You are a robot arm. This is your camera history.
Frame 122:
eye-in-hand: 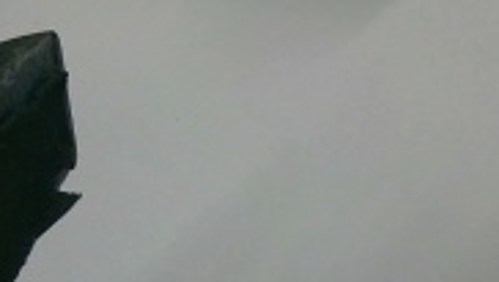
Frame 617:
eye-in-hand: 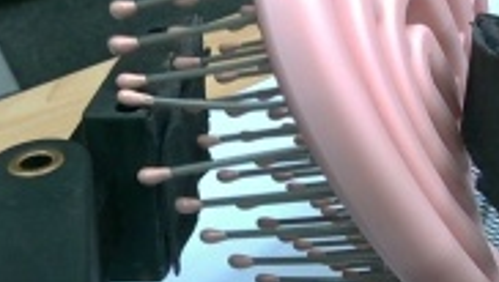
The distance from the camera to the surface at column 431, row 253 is eight centimetres.
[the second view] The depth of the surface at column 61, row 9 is one hundred sixty-six centimetres.
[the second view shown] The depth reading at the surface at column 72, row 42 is one hundred fifty-five centimetres.
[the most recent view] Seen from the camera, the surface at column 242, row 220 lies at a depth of thirty centimetres.
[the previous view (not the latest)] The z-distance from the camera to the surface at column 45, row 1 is thirty-two centimetres.
